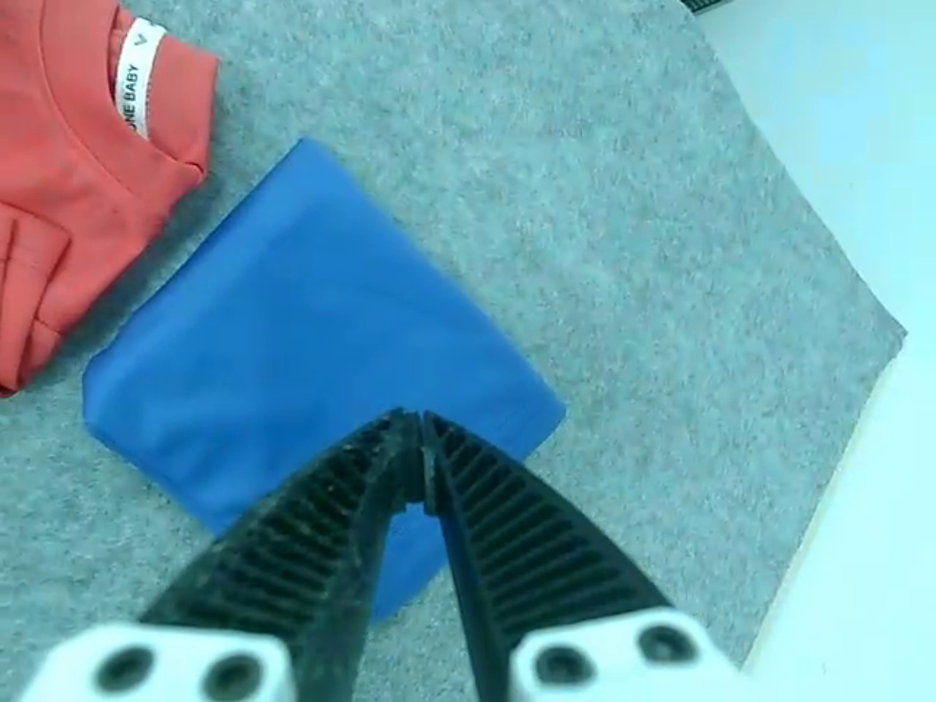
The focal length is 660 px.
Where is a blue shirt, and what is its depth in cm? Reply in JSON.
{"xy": [309, 353], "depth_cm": 26.8}
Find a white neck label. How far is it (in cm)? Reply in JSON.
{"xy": [136, 76], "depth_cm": 23.2}
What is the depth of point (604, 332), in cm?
37.4
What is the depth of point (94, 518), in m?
0.26
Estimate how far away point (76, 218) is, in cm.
23.5
